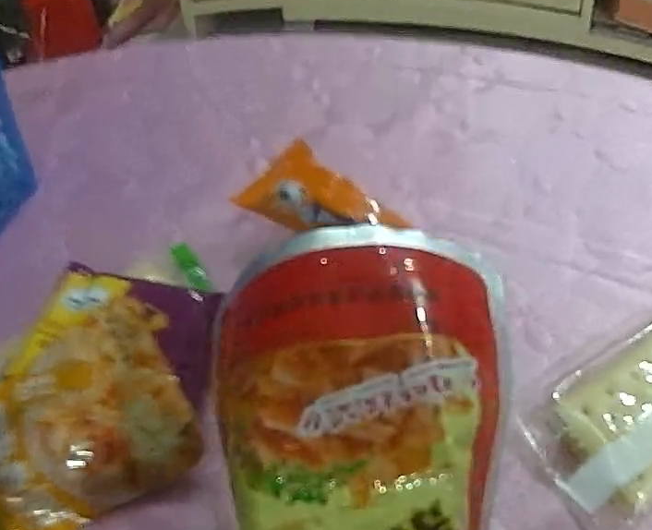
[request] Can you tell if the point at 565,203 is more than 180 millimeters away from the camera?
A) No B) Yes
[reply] B
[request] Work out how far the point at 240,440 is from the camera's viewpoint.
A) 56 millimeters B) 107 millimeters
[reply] B
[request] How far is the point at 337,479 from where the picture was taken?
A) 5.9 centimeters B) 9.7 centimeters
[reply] B
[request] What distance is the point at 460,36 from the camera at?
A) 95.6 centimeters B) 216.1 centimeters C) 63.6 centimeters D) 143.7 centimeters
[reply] D
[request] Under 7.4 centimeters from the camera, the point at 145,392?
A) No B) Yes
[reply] A
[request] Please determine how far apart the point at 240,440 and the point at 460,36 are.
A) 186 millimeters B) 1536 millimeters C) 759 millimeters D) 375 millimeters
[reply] B
